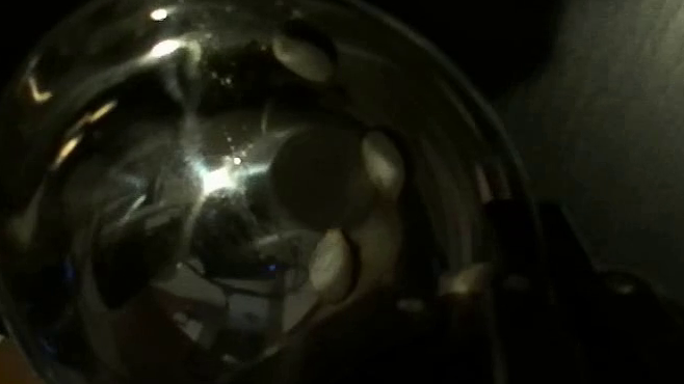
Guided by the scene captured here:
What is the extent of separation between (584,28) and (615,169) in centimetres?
4.1

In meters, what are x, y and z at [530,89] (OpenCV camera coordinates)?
(0.050, -0.027, 0.199)

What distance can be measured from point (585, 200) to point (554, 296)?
0.310 ft

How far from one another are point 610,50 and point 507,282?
91 millimetres

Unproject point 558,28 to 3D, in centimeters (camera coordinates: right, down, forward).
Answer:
(5.5, -4.2, 19.0)

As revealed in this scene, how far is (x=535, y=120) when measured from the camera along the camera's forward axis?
0.202 metres

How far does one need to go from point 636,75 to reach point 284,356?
13.1cm

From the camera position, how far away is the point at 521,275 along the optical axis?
130mm

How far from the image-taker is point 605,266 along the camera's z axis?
0.220m

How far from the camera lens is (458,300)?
132 mm

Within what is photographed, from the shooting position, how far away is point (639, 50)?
19.0 cm

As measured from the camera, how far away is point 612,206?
0.210 m

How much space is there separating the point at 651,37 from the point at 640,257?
6.5cm

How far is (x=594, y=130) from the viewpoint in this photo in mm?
201

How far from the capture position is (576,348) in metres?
0.102

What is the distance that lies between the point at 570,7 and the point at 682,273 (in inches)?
3.40

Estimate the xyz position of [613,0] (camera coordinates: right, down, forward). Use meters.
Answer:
(0.067, -0.048, 0.185)

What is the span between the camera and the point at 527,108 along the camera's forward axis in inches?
7.91
